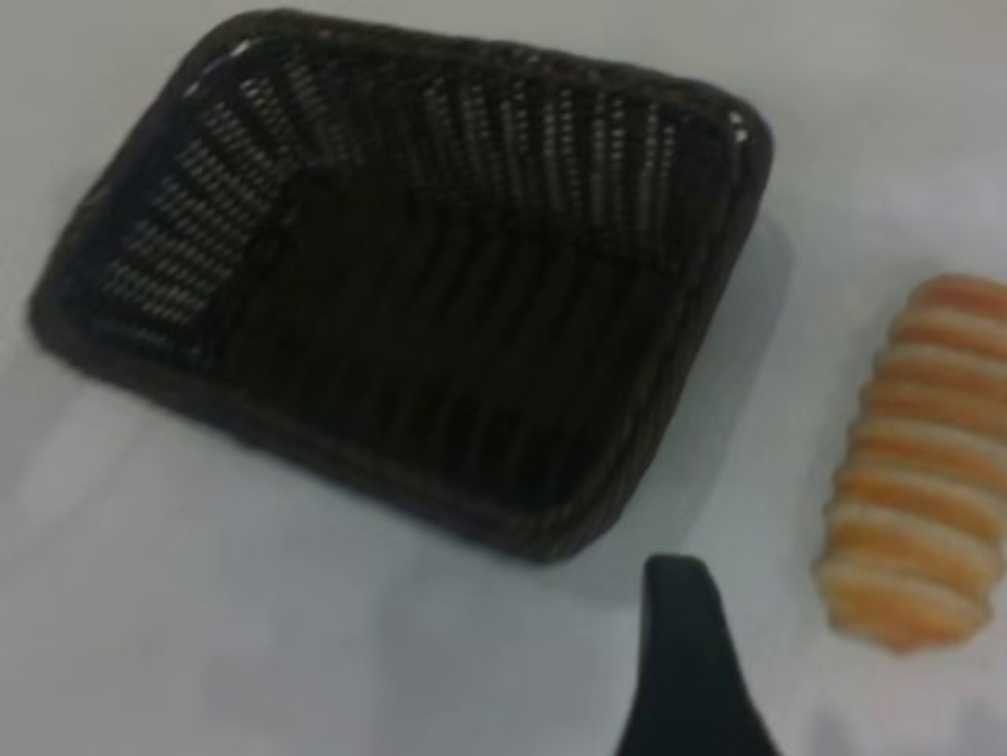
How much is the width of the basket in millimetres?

187

